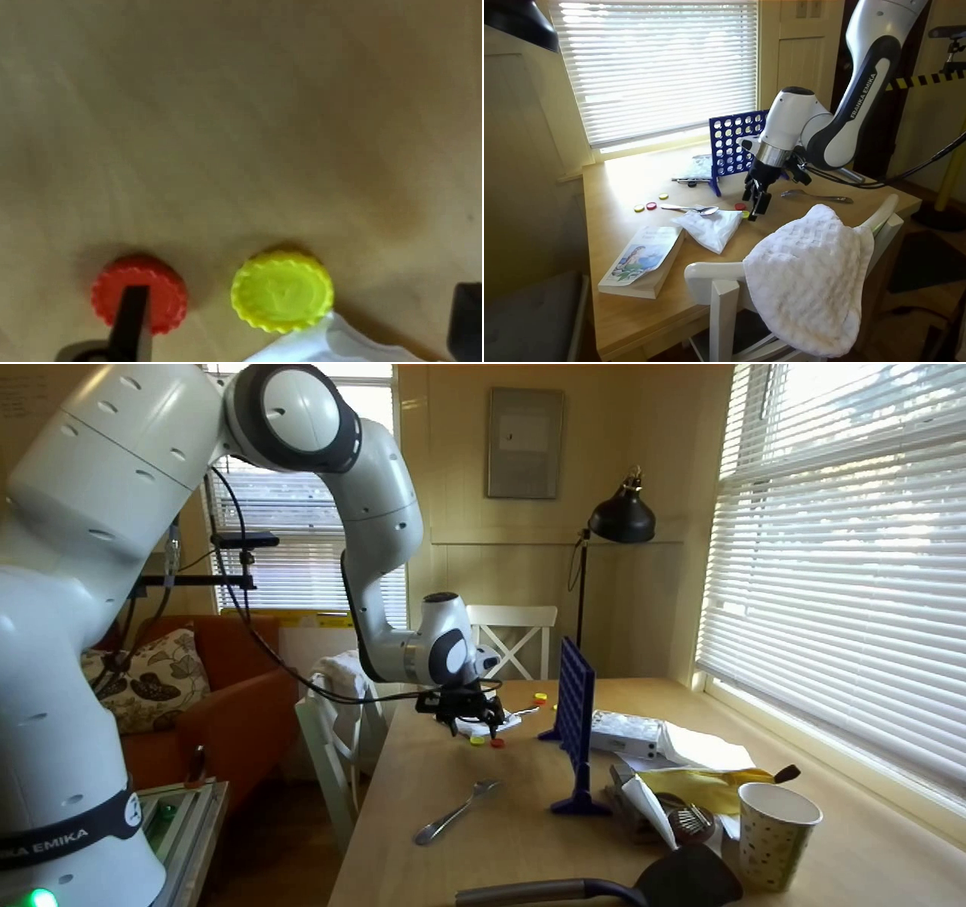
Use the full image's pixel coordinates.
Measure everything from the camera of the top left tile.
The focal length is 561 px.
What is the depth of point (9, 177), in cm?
16.6
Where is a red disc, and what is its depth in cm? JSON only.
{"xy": [168, 289], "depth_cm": 18.2}
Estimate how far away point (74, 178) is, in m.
0.164
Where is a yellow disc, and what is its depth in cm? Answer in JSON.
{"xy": [281, 292], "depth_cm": 17.9}
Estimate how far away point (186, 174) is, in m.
0.160
